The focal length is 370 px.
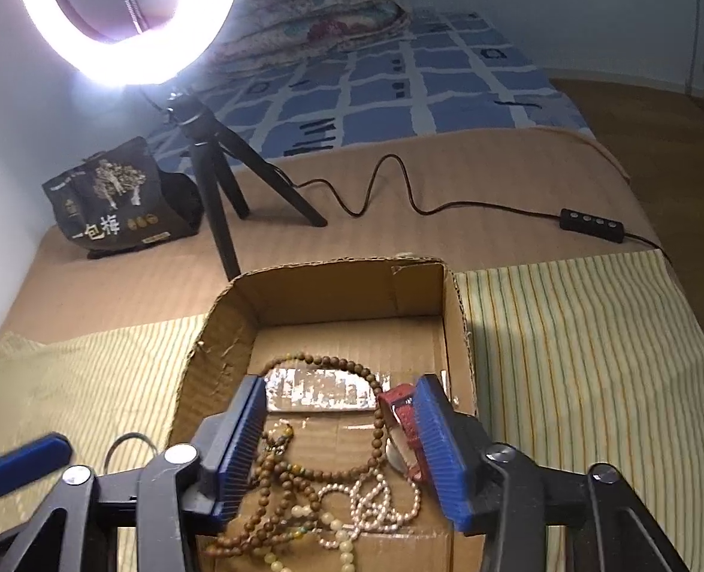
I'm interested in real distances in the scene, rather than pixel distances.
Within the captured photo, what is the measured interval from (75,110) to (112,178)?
509 mm

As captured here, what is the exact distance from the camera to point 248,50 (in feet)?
2.82

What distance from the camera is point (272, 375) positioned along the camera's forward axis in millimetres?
272

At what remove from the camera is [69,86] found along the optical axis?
578 mm

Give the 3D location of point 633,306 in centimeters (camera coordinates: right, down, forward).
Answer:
(22.7, 1.6, 23.3)

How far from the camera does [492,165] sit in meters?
0.39

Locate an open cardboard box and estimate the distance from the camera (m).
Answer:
(330, 285), 0.266 m

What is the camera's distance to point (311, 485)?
0.21m

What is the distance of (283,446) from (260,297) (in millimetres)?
114

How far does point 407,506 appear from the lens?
193mm

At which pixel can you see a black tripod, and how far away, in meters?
(210, 147), 0.288 meters

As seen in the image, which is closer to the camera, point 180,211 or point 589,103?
point 180,211

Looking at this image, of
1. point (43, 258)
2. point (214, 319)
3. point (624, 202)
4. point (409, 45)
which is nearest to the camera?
point (214, 319)

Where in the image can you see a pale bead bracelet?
(324, 567)

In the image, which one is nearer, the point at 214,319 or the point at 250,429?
the point at 250,429

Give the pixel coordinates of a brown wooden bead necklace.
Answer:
(288,477)

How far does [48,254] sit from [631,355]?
86.1 centimetres

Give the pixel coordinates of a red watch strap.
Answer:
(402, 417)

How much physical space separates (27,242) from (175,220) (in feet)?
1.46

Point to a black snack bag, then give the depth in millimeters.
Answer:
[120,201], 401 millimeters

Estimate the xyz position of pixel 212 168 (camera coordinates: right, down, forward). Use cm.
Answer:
(-12.2, -10.3, 29.6)

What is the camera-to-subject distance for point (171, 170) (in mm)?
628

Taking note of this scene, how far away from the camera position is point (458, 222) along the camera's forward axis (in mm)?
343
